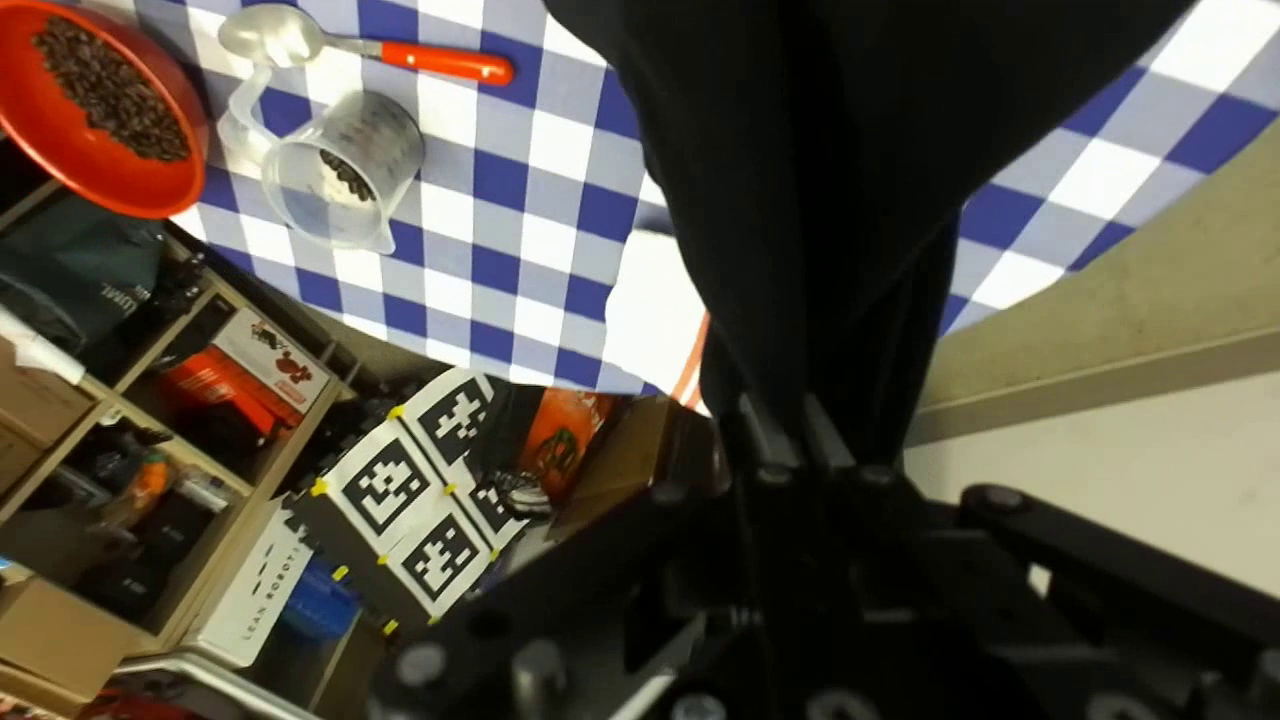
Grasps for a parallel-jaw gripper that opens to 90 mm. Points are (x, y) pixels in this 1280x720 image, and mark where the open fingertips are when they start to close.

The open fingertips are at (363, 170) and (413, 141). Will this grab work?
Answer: Yes

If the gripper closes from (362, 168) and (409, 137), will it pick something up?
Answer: Yes

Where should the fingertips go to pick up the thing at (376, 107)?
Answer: [[298, 106], [417, 189]]

